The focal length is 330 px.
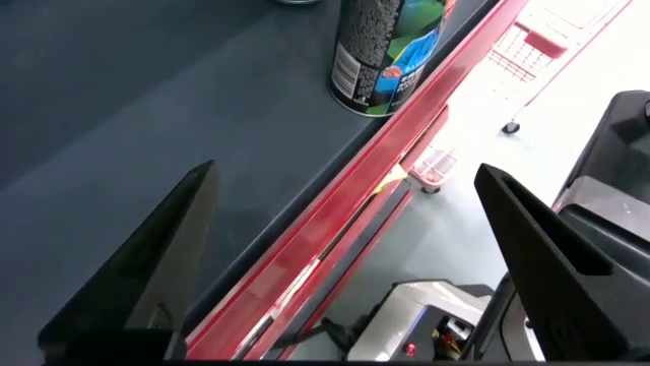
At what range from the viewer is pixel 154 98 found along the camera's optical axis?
23.7 centimetres

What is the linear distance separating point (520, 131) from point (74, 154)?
177.4 centimetres

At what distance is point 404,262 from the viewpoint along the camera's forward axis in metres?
1.153

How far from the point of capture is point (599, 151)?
45.0 cm

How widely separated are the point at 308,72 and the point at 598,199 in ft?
1.299

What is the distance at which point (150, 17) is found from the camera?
273 millimetres

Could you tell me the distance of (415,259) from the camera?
1.167m

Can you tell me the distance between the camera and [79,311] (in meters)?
0.069

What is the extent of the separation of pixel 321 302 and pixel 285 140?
0.816 m

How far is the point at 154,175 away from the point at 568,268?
0.212m

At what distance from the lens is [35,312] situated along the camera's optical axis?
0.170 meters

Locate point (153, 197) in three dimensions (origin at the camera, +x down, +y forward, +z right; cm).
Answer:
(0.5, 20.3, -10.4)

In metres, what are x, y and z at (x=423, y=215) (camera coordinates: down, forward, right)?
(0.094, 1.242, 0.368)

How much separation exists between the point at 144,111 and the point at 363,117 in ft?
0.504

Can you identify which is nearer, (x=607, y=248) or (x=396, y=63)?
(x=396, y=63)

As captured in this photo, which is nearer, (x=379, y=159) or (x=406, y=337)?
(x=379, y=159)

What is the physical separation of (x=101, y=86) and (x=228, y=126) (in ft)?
0.323

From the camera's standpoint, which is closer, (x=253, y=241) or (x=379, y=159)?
(x=253, y=241)

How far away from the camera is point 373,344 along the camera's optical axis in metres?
0.910

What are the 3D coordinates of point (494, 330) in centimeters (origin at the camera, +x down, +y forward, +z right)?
(15.1, 35.5, 18.2)

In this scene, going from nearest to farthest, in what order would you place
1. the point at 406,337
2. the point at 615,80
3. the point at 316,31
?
the point at 316,31, the point at 406,337, the point at 615,80

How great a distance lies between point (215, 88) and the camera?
0.245 metres

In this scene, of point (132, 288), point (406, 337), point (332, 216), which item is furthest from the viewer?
point (406, 337)
